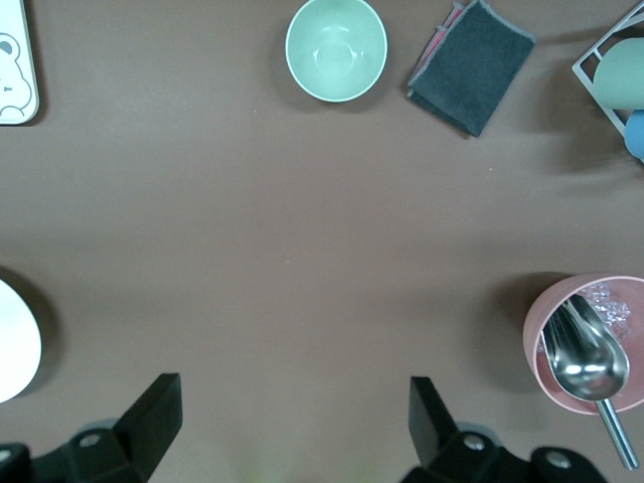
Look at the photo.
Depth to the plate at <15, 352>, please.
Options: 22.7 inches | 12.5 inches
22.7 inches
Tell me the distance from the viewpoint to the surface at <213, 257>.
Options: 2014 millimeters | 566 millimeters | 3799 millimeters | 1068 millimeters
566 millimeters
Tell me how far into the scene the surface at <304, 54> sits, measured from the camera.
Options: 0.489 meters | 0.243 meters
0.489 meters
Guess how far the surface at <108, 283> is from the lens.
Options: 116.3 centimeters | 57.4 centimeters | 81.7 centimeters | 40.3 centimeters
57.4 centimeters
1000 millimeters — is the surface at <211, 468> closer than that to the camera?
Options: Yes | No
Yes
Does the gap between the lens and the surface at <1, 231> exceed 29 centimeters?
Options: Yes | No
Yes
